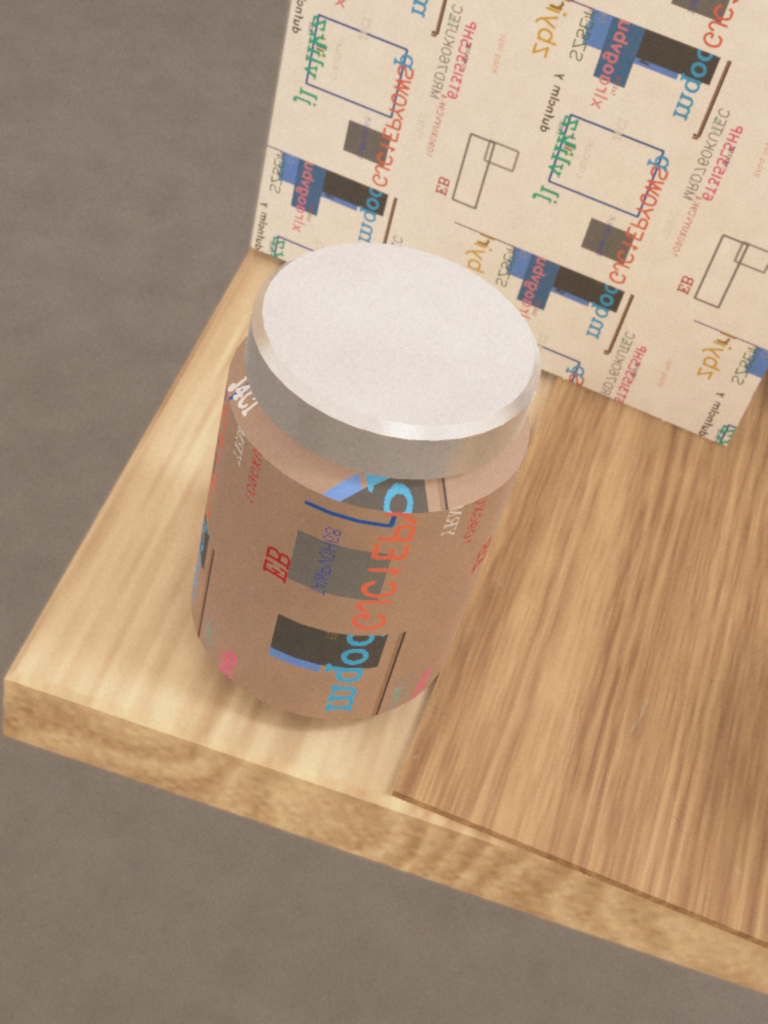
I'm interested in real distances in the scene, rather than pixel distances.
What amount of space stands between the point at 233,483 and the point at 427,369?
0.050 meters

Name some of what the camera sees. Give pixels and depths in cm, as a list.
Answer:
- jar (359, 476): 28.7 cm

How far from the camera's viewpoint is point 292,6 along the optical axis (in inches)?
16.00

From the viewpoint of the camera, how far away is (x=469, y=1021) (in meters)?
1.235

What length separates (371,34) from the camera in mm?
403

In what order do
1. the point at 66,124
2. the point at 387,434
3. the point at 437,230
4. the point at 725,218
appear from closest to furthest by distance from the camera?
1. the point at 387,434
2. the point at 725,218
3. the point at 437,230
4. the point at 66,124

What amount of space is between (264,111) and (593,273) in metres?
1.821

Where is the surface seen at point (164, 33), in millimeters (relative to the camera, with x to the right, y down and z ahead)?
(-344, -749, 2245)

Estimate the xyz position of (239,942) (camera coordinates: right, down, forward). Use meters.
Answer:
(-0.125, 0.373, 1.241)

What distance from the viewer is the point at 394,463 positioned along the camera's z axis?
0.923ft

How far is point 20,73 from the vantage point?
82.16 inches

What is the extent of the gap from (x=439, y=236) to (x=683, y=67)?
9.3 cm

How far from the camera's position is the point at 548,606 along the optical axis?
386mm

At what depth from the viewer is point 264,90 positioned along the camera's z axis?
2191mm

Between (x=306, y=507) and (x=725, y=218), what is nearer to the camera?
(x=306, y=507)

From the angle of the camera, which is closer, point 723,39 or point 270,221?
point 723,39

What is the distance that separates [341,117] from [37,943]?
957 millimetres

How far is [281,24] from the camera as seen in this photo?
2339mm
